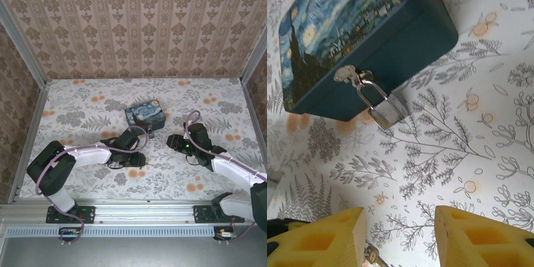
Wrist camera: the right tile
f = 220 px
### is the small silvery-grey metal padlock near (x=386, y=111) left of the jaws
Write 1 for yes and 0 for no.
1

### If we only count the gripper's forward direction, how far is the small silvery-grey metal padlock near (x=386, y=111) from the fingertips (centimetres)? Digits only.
12.5

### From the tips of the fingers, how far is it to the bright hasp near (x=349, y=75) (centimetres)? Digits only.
13.3

